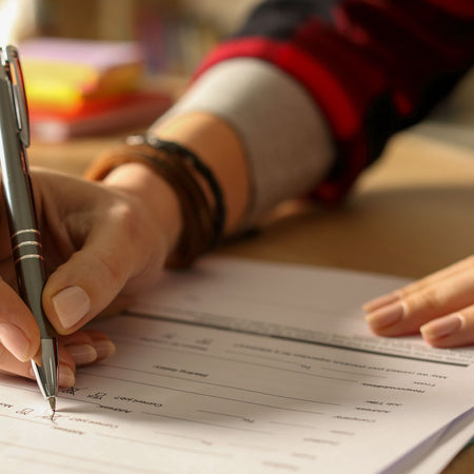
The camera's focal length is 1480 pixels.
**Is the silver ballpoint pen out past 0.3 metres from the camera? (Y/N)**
Y

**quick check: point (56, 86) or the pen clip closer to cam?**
the pen clip

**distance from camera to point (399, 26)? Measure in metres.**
about 0.761 metres

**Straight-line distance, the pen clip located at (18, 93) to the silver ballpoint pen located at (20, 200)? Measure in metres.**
about 0.047 metres

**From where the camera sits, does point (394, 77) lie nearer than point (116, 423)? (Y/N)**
N

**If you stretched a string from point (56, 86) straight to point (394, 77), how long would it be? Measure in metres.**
about 0.275 metres

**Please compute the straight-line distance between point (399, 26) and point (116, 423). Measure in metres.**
about 0.355 metres

